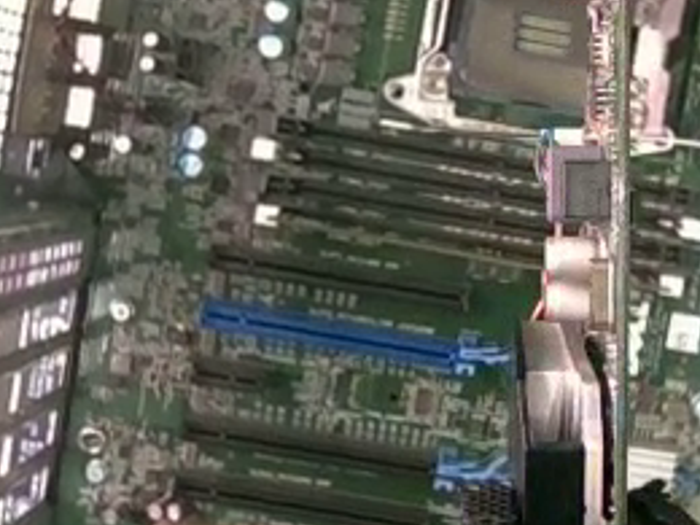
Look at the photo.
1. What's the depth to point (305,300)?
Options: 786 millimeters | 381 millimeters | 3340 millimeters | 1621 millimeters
381 millimeters
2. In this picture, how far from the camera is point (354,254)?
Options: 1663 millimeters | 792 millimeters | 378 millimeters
378 millimeters
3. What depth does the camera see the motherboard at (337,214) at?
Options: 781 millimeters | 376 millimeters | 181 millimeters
376 millimeters
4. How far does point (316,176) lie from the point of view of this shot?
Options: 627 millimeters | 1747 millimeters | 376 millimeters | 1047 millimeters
376 millimeters
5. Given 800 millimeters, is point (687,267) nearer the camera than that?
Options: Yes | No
Yes
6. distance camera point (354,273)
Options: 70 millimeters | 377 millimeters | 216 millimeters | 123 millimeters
377 millimeters
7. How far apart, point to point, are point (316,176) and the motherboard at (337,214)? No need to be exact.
15 millimeters
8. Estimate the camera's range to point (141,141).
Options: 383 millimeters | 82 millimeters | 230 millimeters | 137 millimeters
383 millimeters
